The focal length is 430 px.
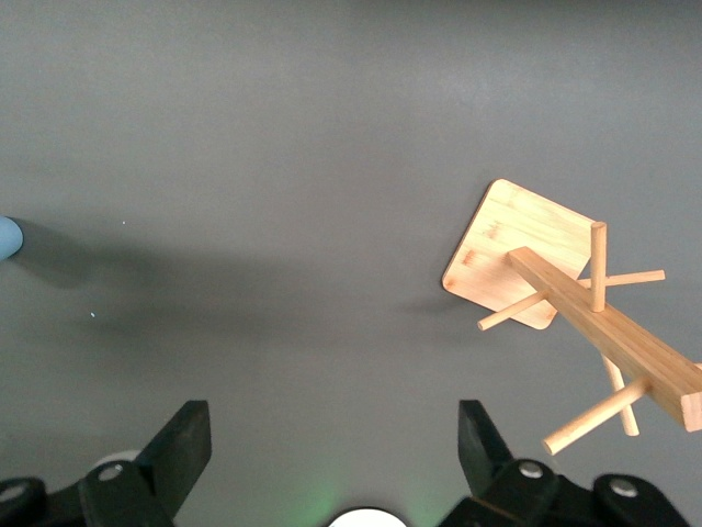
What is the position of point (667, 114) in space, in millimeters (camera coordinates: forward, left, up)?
(503, -375, 180)

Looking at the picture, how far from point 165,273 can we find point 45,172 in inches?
8.00

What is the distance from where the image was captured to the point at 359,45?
1.643ft

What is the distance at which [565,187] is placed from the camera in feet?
1.747

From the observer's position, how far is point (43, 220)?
58.1cm

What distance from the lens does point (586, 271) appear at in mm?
558

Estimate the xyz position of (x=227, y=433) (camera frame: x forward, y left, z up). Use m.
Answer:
(0.659, 0.198, -0.262)

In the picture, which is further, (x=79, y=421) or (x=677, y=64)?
(x=79, y=421)

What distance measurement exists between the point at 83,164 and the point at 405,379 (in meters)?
0.530

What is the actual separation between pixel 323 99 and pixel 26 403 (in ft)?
2.143

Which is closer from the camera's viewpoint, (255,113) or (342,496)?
(255,113)

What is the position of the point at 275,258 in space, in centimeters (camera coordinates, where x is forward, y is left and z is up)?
(57.8, 10.7, 0.9)

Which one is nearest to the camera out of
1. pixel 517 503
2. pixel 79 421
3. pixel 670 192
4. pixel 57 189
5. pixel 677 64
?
pixel 517 503

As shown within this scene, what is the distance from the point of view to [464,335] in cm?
59.5

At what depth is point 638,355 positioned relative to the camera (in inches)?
10.98

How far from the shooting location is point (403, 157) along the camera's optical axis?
1.749 feet

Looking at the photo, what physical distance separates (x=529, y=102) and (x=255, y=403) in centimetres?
55.9

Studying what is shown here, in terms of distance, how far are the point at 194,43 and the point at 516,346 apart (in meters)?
0.575

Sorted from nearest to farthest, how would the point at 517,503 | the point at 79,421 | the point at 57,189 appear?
the point at 517,503
the point at 57,189
the point at 79,421

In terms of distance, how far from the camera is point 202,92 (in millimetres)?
524

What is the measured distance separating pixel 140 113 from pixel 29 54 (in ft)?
0.492

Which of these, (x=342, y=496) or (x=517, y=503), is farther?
(x=342, y=496)

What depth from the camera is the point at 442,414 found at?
0.631 m
